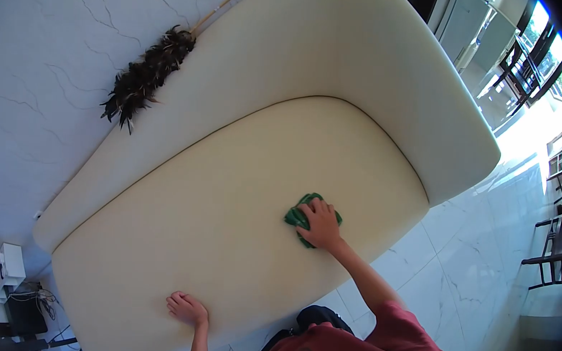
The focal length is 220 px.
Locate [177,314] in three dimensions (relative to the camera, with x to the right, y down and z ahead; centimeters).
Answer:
(-29.1, 39.6, 48.9)

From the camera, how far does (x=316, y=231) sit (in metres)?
0.555

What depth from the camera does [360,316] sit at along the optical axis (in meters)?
0.866

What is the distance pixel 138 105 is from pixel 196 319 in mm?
646

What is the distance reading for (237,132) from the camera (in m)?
0.695

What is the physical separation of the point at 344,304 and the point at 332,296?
0.085 m

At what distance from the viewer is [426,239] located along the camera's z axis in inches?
37.87

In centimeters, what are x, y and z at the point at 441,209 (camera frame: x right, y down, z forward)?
(92.9, 16.6, 101.0)

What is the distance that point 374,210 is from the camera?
0.635 metres

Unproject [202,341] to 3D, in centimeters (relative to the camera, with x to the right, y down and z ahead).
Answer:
(-19.9, 43.7, 43.3)

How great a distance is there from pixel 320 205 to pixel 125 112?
630mm

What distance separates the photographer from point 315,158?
0.660m

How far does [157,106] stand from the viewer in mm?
564

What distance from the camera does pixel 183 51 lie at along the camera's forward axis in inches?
19.76

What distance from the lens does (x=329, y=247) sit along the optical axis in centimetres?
53.7

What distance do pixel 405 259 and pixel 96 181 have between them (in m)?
1.414
